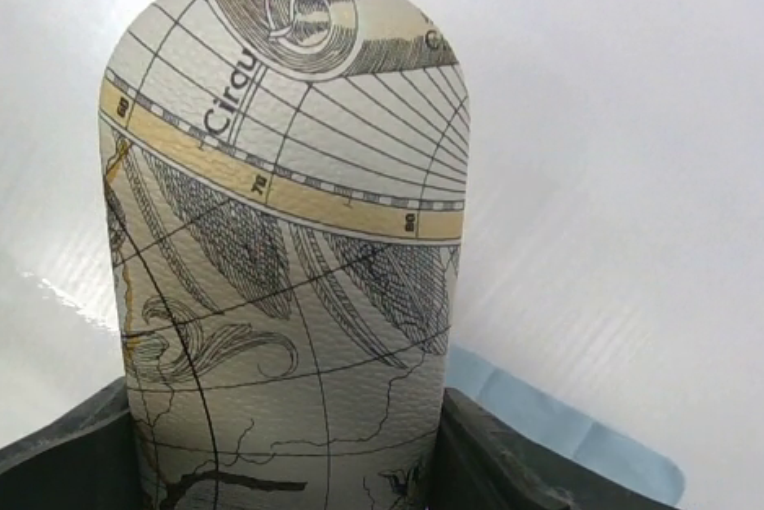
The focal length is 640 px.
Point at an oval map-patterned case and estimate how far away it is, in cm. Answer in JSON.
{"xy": [287, 116], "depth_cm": 9.6}
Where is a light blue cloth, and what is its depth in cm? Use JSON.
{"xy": [540, 417], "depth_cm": 26.0}
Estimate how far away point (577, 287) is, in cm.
24.9
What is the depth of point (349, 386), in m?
0.113
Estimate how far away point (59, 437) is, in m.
0.102
